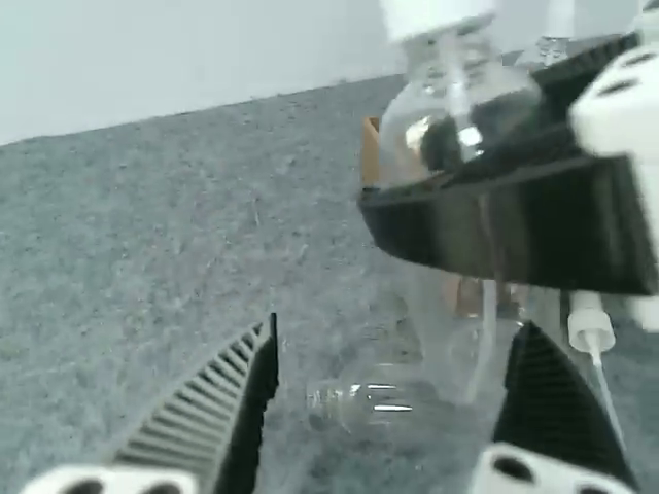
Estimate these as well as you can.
(1) distance camera the point at (325, 211)
I need it in cm. Leave out the unit.
Solution: 30.4
(2) the point at (261, 84) further than 30 cm from cam
(Y/N)
Solution: Y.
(3) In terms of depth, which comes first from the camera: the point at (16, 352) or the point at (631, 215)?
Solution: point at (631, 215)
(4) Give me the depth of the point at (198, 86). I need it in cm. Leave out the unit.
Solution: 42.5
(5) Which sits further from the lens, the point at (185, 472) or the point at (541, 391)?
Solution: point at (541, 391)
